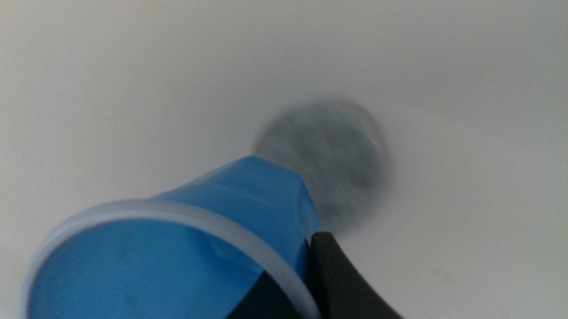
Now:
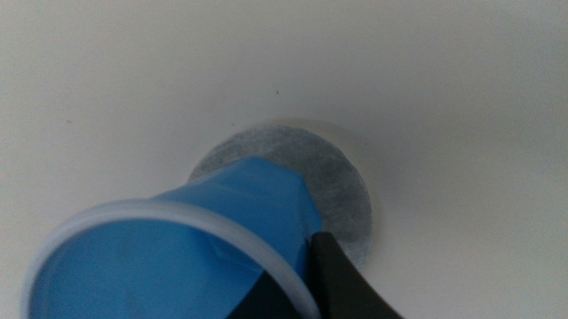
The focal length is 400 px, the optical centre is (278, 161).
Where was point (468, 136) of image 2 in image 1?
[461, 118]
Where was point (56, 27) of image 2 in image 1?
[173, 41]
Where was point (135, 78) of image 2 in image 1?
[225, 76]
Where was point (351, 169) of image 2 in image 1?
[373, 139]
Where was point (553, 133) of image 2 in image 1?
[526, 116]
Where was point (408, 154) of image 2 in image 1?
[416, 130]
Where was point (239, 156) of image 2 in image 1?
[295, 129]
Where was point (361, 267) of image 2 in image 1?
[378, 207]
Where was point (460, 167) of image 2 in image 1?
[453, 140]
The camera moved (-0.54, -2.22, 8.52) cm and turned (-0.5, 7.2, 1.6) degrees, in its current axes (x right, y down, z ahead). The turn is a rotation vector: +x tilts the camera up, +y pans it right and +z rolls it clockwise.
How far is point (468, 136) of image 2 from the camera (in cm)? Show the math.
Same point in image 1: (461, 118)
Lens distortion: small
Without the rotation = (461, 118) rotated by (0.5, -7.2, -1.6) degrees = (402, 112)
Shift in x = 402 - 468 = -66 px
Pixels from centre = 402 - 278 = 124 px
Depth = (focal length * move right - pixels from centre * move ahead) / shift = (400 * (-0.54) - 124 * 8.52) / (-66) = (-216 - 1056.48) / (-66) = -1272.48 / (-66) = 19.3 cm
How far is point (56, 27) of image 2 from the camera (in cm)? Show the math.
Same point in image 1: (173, 41)
Lens distortion: small
Without the rotation = (173, 41) rotated by (0.5, -7.2, -1.6) degrees = (113, 36)
Shift in x = 113 - 56 = 57 px
Pixels from centre = 113 - 278 = -165 px
Depth = (focal length * move right - pixels from centre * move ahead) / shift = (400 * (-0.54) - (-165) * 8.52) / 57 = (-216 - (-1405.8)) / 57 = 1189.8 / 57 = 20.9 cm
